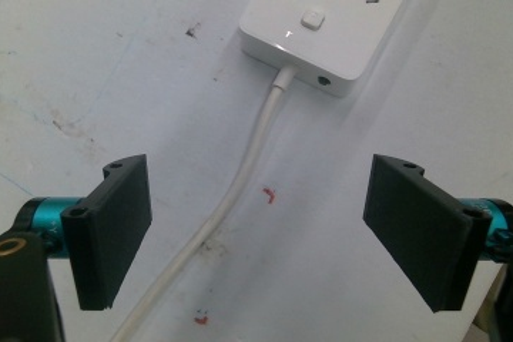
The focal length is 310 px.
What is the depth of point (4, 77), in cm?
25.1
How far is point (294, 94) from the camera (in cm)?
21.8
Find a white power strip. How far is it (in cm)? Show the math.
Pixel: (318, 34)
Edges: (242, 47), (379, 47)
Size in pixels = 379 - 242 = 137 px
True size ≈ 8.8 cm
Depth = focal length · true size / size in pixels = 310 · 8.8 / 137 = 19.9 cm
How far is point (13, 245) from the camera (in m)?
0.068
